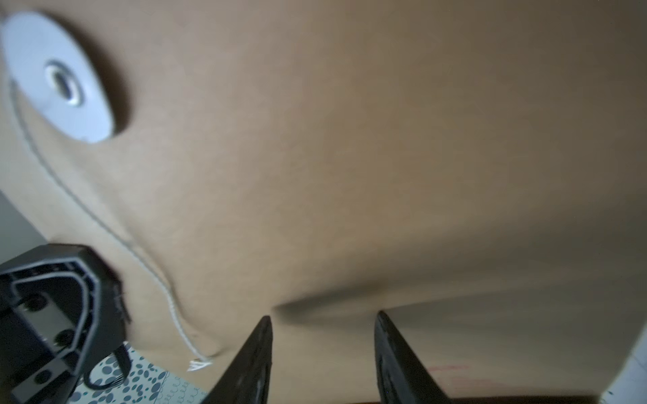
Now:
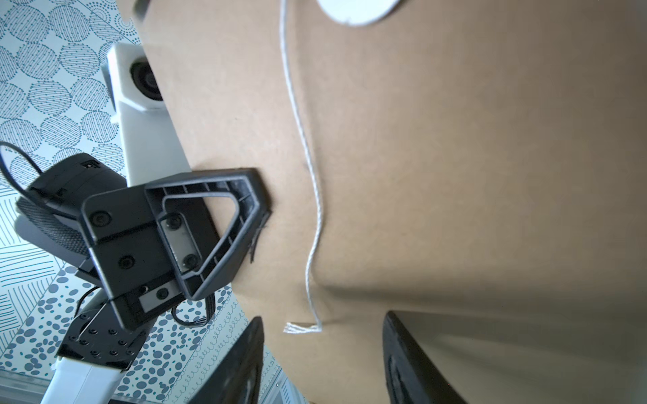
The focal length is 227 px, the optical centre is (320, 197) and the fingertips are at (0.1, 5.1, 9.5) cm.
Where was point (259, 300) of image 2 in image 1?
[158, 350]
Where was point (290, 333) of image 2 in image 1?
[193, 370]
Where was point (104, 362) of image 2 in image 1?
out of view
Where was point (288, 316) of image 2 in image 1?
[188, 356]
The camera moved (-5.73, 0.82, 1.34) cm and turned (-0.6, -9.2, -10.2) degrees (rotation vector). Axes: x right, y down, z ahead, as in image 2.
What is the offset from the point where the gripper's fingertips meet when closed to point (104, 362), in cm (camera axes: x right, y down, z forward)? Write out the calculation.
In image 1: out of view, so can't triangulate
Estimated depth: about 19.1 cm
Right of the camera: about -18.2 cm
Down from the camera: about 13.0 cm
From the fingertips = (right, down, depth) - fingertips = (-18.2, 13.0, 19.1) - (0.1, 5.1, 9.5) = (-18.3, 7.9, 9.6) cm
Would closing now pinch that exact spot? no
